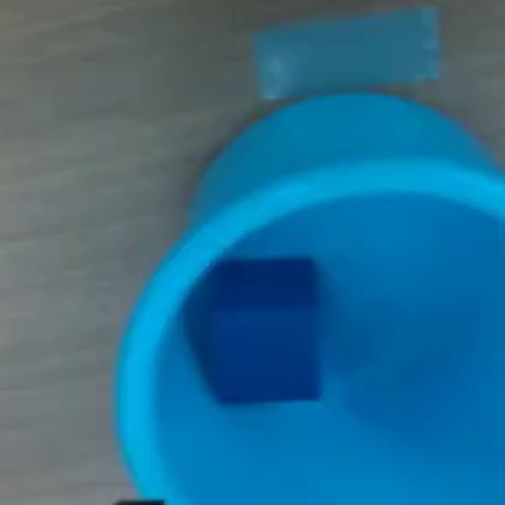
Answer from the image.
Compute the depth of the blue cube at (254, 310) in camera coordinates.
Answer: 0.251 m from the camera.
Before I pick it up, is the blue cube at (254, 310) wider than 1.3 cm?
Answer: Yes.
